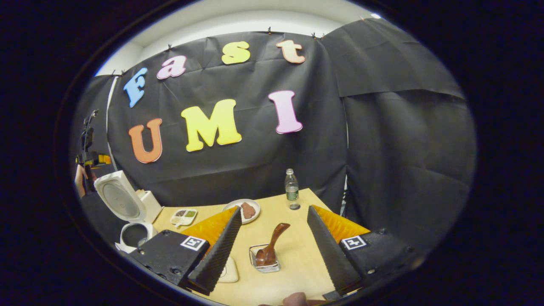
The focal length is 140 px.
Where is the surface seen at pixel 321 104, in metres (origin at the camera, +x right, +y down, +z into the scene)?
(0.341, -0.403, 0.840)

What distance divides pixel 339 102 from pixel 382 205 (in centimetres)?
88.3

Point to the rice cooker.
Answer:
(127, 213)

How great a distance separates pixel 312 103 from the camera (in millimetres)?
835

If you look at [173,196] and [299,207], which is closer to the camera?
[299,207]

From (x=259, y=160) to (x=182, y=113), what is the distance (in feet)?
1.95

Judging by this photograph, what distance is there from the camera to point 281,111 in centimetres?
78.9

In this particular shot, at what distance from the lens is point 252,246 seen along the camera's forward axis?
395 millimetres

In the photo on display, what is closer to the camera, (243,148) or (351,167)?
(243,148)

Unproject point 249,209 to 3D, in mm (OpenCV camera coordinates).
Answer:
(-118, 304, 629)

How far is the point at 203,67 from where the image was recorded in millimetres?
628

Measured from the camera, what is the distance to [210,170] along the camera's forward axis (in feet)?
2.47

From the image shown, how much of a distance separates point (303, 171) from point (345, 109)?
2.010 ft

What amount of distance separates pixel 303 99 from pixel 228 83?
0.50 metres

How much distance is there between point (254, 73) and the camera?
72.8cm

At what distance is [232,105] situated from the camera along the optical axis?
2.436 feet

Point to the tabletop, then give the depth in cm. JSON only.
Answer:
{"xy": [293, 237], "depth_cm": 42.3}

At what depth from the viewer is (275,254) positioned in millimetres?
285
